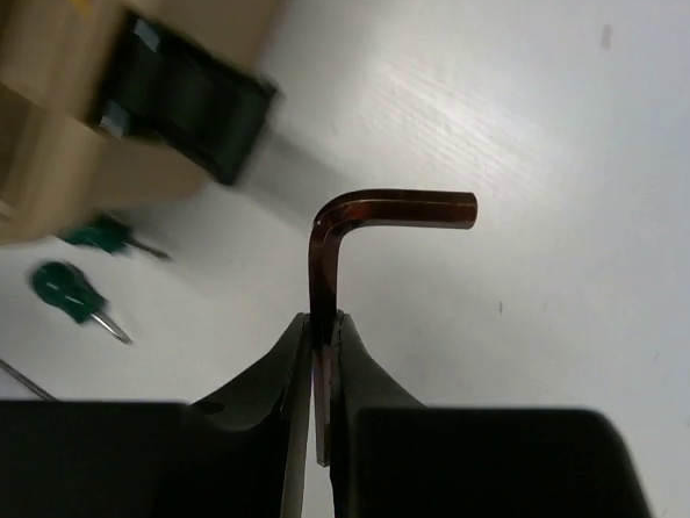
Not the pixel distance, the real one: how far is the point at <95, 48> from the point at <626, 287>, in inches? 13.3 in
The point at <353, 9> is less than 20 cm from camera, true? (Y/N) N
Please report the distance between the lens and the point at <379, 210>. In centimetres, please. 10.9 cm
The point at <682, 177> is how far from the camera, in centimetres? 29.8 cm
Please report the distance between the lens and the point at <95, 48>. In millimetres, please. 180 mm
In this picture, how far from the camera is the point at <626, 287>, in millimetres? 311 mm
